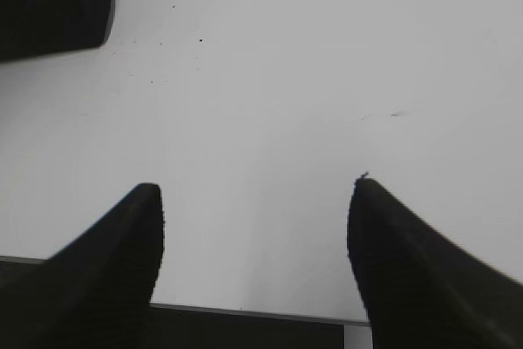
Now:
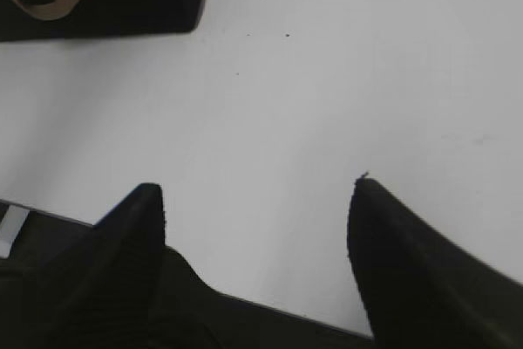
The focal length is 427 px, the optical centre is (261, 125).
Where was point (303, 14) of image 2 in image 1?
[214, 19]
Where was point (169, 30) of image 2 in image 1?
[75, 44]
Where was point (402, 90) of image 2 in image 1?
[316, 77]
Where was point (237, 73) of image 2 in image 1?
[152, 80]
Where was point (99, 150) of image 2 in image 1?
[3, 175]
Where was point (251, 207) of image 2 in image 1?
[177, 208]
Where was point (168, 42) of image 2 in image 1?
[76, 58]
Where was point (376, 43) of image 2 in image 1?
[287, 38]
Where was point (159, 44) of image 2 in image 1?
[67, 61]
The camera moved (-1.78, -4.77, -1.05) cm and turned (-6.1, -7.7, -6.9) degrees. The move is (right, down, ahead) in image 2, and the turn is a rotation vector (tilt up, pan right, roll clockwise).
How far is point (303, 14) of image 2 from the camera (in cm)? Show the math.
In image 1: (214, 19)
Lens distortion: small
Without the rotation = (214, 19) rotated by (6.1, 7.7, 6.9) degrees = (287, -32)
Parallax in y = -32 - 14 = -46 px
Pixels from centre = -32 - 125 = -157 px
Depth = (focal length · move down - pixels from centre · move ahead) / parallax = (427 · (-4.77) - (-157) · (-1.05)) / (-46) = (-2036.79 - 164.85) / (-46) = -2201.64 / (-46) = 47.9 cm
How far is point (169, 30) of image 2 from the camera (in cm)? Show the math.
In image 1: (75, 44)
Lens distortion: small
Without the rotation = (75, 44) rotated by (6.1, 7.7, 6.9) degrees = (149, -17)
Parallax in y = -17 - 30 = -47 px
Pixels from centre = -17 - 125 = -142 px
Depth = (focal length · move down - pixels from centre · move ahead) / parallax = (427 · (-4.77) - (-142) · (-1.05)) / (-47) = (-2036.79 - 149.1) / (-47) = -2185.89 / (-47) = 46.5 cm
